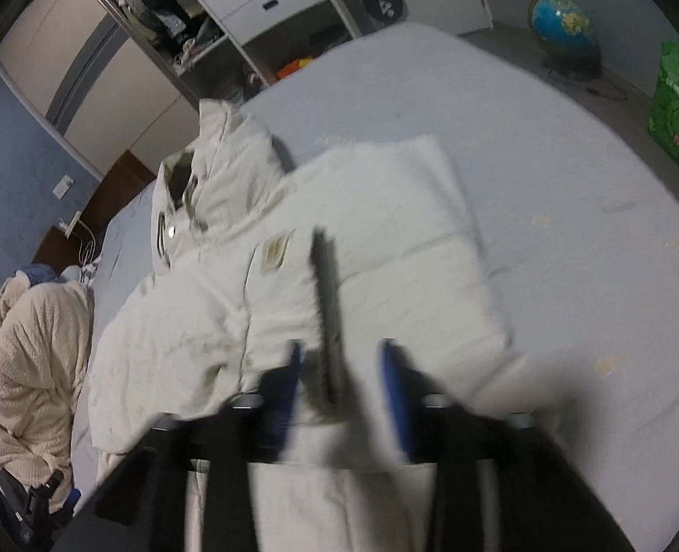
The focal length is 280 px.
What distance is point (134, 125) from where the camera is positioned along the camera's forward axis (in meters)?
1.104

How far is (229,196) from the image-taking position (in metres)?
0.288

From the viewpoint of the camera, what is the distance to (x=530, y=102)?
0.232 meters

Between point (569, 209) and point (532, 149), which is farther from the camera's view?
point (532, 149)

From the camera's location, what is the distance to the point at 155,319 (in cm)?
32.2

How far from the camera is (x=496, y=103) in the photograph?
0.837ft

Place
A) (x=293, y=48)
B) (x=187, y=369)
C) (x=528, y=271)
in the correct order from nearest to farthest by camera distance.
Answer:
(x=528, y=271)
(x=187, y=369)
(x=293, y=48)

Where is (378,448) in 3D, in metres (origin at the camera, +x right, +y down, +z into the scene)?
(0.020, 0.092, 0.128)

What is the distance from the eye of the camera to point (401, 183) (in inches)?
8.55

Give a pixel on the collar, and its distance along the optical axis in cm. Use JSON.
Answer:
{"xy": [217, 165], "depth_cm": 29.4}

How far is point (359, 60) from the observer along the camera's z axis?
50.6cm

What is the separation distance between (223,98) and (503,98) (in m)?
1.710

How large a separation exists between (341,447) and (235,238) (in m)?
0.235

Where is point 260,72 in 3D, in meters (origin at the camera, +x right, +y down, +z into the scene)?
(-0.417, -1.068, 1.137)

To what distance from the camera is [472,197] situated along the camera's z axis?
21.0 cm

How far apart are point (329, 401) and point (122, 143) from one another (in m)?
1.893

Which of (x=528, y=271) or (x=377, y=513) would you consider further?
(x=528, y=271)

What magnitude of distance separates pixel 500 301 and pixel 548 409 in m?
0.079
